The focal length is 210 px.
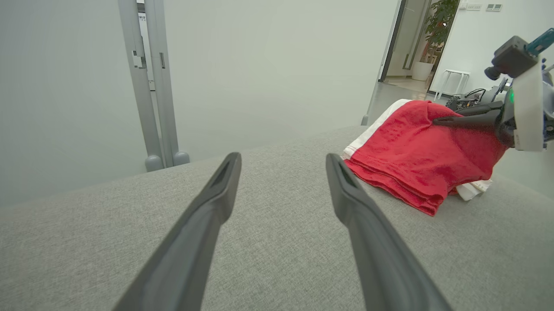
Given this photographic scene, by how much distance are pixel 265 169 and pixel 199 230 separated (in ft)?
0.847

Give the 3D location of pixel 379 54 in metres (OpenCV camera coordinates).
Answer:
(0.477, -0.438, 0.968)

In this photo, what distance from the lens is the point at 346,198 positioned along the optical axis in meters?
0.081

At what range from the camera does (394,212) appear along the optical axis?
0.257 metres

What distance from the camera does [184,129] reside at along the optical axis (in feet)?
1.951

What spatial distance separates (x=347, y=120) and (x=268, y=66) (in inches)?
21.24

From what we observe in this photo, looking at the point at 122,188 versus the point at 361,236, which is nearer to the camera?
the point at 361,236

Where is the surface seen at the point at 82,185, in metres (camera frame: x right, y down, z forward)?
(-0.480, 0.093, 0.502)

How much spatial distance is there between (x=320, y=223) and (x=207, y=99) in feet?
1.624

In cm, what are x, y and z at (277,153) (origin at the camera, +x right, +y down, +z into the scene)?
(0.1, 0.9, 38.1)

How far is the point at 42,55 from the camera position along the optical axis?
0.379m

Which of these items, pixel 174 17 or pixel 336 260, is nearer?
pixel 336 260

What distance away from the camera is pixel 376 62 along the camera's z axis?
98.7 centimetres

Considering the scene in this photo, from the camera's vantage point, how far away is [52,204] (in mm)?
229

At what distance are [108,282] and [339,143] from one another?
40.5cm

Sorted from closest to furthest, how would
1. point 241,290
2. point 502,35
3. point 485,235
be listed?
point 241,290
point 485,235
point 502,35

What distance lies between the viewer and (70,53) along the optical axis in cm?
40.2

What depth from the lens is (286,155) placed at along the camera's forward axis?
1.218 feet

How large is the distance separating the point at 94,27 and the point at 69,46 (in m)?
0.060

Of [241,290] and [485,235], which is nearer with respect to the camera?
[241,290]

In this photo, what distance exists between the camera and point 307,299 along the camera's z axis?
159 mm

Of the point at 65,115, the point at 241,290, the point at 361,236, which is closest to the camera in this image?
the point at 361,236

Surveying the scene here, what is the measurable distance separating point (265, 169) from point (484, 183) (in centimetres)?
36.0
